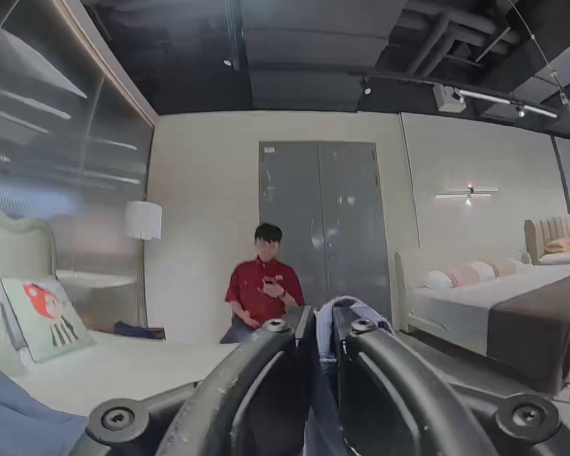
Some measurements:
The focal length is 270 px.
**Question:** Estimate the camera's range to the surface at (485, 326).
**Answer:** about 140.4cm

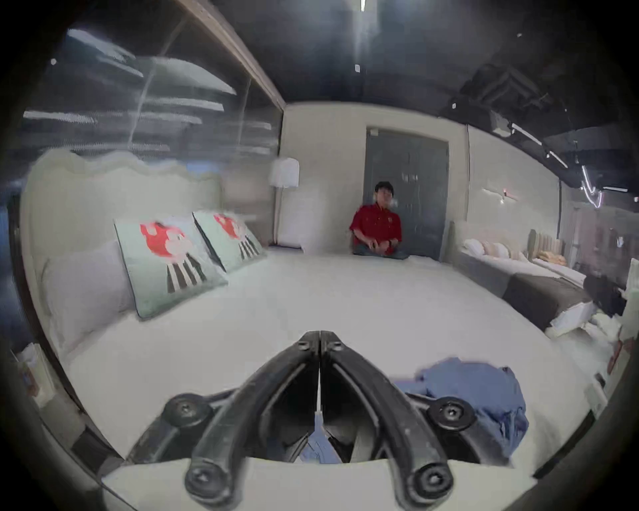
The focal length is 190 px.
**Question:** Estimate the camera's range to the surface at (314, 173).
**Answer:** about 278.5cm

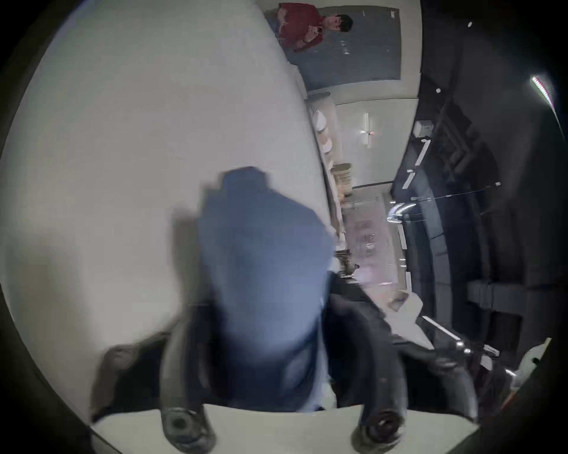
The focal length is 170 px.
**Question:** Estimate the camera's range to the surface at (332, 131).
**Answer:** about 297.2cm

